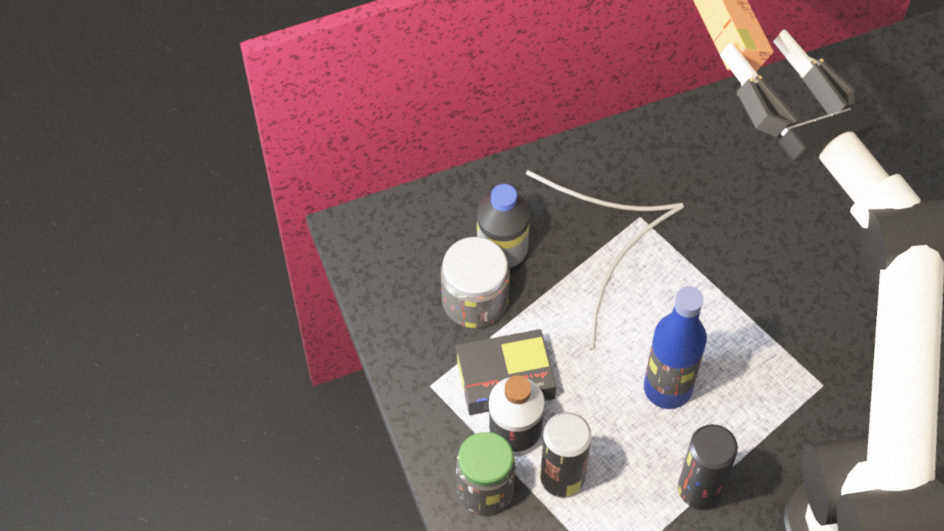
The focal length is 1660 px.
Q1. What's the depth of the bottle seen at x=517, y=413 in this frame? Measure in centimeters. Roughly is fine.
A1. approx. 187 cm

Q2. What's the depth of the jar seen at x=475, y=282 in this frame? Measure in centimeters. Roughly is fine.
A2. approx. 197 cm

Q3. What's the depth of the box seen at x=501, y=364 in this frame? Measure in centimeters. Roughly is fine.
A3. approx. 198 cm

Q4. What's the depth of the spot at pixel x=481, y=154 in this frame? Measure in centimeters. Roughly is fine.
A4. approx. 252 cm

